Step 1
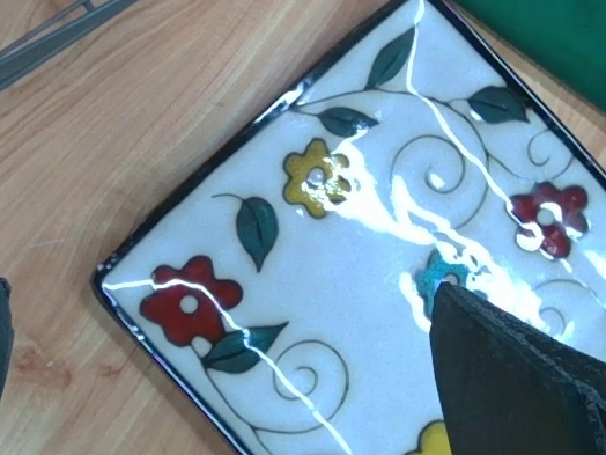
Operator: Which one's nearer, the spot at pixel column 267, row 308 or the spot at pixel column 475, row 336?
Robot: the spot at pixel column 475, row 336
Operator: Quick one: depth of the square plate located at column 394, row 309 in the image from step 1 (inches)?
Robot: ~13.8 inches
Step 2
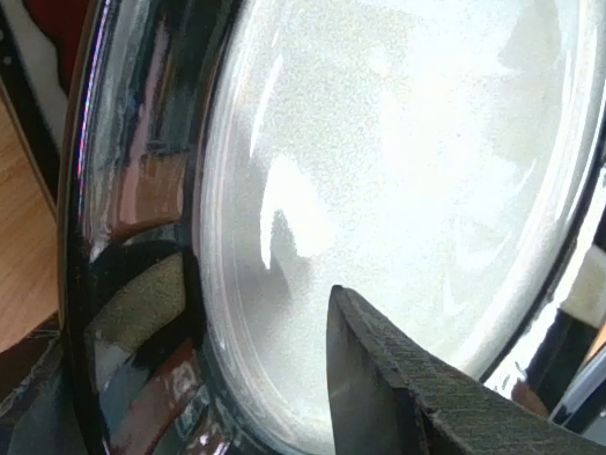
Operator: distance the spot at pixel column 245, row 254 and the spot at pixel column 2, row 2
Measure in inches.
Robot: ~2.5 inches
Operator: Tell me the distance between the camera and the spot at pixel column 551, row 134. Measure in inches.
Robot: ~8.3 inches
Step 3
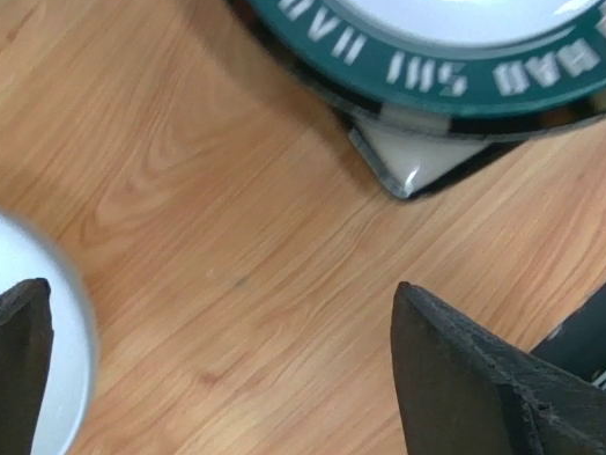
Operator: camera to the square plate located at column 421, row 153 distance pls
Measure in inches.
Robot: ~11.8 inches
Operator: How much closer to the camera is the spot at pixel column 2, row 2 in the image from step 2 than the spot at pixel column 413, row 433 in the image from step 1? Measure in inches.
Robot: 8.9 inches
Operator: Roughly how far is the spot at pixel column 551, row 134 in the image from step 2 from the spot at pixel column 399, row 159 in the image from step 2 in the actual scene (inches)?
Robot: ~2.4 inches
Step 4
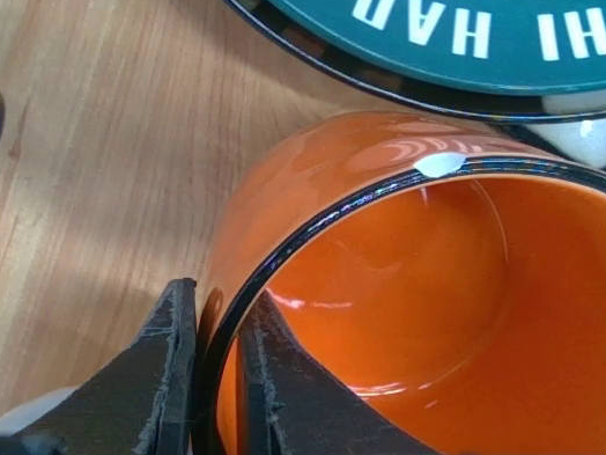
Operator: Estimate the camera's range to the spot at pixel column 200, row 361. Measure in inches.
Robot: ~4.5 inches
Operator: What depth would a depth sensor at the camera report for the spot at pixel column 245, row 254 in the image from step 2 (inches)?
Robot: ~5.6 inches
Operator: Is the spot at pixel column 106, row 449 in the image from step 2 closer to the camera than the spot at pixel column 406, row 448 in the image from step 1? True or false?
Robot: true
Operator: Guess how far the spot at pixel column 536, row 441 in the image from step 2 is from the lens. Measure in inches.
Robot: ~3.1 inches
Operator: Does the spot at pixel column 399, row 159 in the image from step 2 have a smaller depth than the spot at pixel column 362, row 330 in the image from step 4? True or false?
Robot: true
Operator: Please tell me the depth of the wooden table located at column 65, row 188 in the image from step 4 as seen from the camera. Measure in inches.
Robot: ~9.4 inches
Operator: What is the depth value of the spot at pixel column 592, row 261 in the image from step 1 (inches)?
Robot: ~14.6 inches
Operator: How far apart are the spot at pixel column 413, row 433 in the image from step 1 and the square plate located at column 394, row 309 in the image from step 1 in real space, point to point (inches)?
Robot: ~2.2 inches
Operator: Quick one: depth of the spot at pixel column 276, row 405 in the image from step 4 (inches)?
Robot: ~3.4 inches
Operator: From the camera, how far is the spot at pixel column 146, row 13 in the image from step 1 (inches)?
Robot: ~13.6 inches
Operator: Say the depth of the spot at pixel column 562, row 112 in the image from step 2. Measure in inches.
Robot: ~8.3 inches
